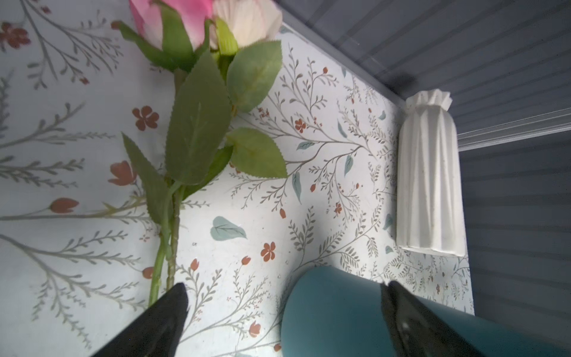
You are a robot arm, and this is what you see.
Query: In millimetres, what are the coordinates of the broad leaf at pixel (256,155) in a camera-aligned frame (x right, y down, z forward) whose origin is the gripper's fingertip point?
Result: [-22, -68, 63]
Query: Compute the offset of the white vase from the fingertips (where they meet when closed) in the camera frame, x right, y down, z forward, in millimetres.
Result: [195, 12, 172]
